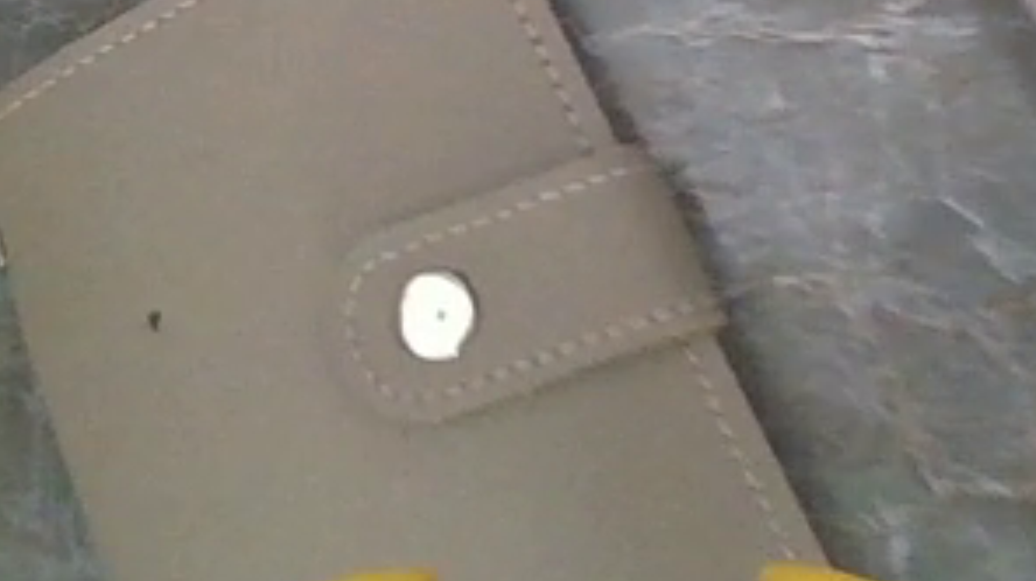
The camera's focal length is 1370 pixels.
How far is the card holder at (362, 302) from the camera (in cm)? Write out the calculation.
Actual size ≈ 8.5 cm
Opposite edges: (80, 503), (691, 241)
Apparent size = √((691 − 80)² + (503 − 241)²) = 665 px
Distance = focal length × actual size / apparent size = 1370 × 8.5 / 665 = 17.5 cm
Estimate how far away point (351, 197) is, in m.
0.17
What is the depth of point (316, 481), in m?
0.16
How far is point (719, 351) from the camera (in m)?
0.16
